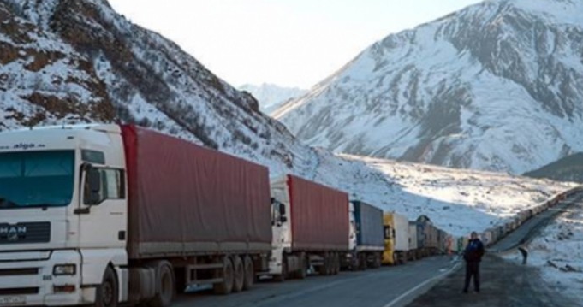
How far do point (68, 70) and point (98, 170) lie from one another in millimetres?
43150

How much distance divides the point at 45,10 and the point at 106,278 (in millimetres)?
55641

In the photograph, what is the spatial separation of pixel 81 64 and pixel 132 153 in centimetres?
4386

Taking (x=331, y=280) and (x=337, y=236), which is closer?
(x=331, y=280)

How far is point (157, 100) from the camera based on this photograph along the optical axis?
79909mm

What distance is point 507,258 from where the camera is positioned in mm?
69237

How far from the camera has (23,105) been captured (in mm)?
51646

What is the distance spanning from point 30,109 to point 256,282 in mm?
22415

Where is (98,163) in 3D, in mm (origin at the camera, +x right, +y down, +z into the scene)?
(-3572, 191, 18230)

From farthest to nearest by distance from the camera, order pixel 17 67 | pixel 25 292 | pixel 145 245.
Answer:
pixel 17 67
pixel 145 245
pixel 25 292

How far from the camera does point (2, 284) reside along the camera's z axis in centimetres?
1696

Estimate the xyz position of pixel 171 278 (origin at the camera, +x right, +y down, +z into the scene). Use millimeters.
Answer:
(-2647, 2761, 21680)

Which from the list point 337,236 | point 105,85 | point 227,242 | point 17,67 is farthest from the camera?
point 105,85

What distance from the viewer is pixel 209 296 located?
25698mm

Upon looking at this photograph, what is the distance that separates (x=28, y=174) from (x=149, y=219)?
11.3 ft

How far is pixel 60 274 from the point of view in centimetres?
1704

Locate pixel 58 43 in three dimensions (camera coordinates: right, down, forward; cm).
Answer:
(-1461, -693, 6177)

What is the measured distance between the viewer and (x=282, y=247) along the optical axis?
3437cm

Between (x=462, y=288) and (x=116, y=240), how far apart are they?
531 inches

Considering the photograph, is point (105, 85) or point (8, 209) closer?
point (8, 209)

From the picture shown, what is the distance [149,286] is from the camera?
791 inches

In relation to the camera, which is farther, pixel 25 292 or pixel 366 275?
pixel 366 275

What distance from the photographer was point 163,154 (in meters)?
21.2
